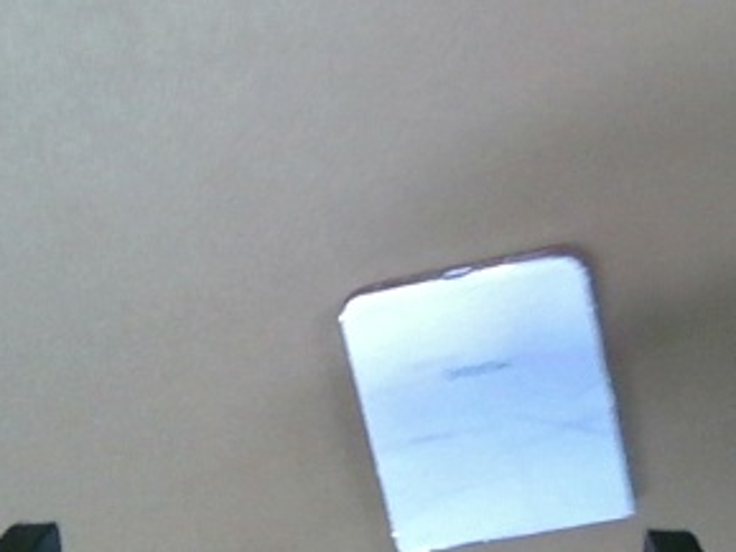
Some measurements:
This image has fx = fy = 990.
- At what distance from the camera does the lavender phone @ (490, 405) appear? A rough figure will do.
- 30 cm.
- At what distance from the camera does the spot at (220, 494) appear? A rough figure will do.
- 33 cm.
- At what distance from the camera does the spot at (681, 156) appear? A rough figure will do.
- 30 cm.
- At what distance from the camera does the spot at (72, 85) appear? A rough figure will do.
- 31 cm.
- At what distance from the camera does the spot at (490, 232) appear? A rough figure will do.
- 31 cm.
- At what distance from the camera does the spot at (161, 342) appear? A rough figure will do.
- 32 cm.
